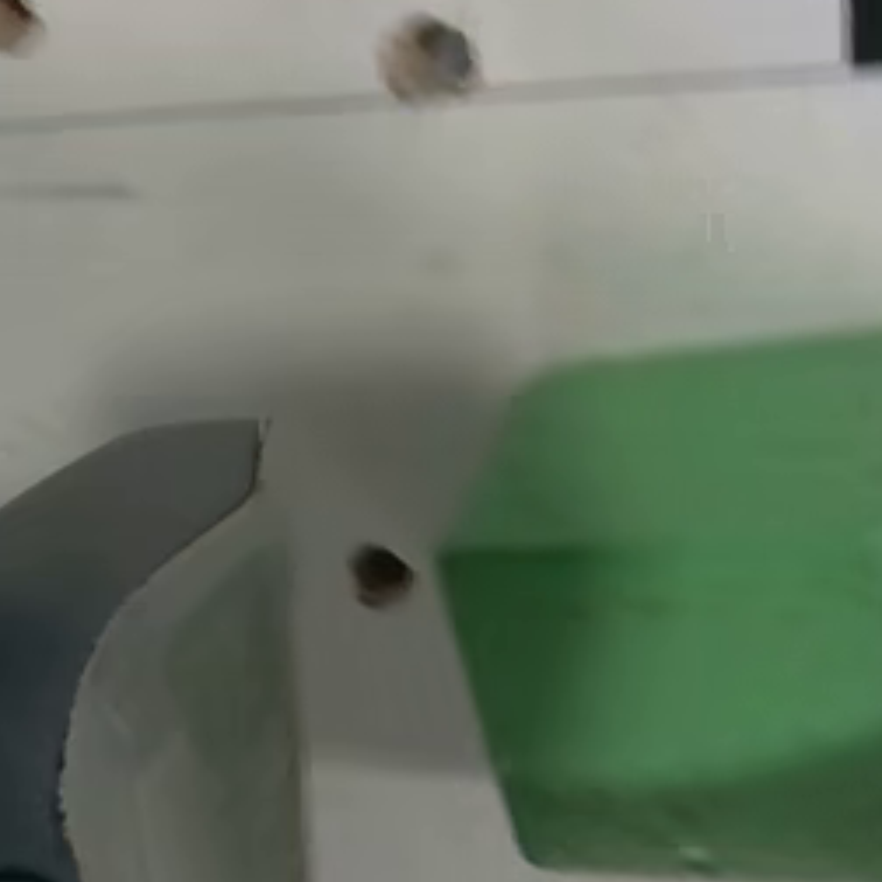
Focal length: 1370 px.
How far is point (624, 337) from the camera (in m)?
0.151
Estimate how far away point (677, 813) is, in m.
0.133
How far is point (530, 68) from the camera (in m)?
0.138
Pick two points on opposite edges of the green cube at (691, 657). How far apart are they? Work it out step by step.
Actual size ≈ 5.5 cm
Endpoints: (691, 348), (691, 873)
Apparent size = 873 − 348 = 525 px
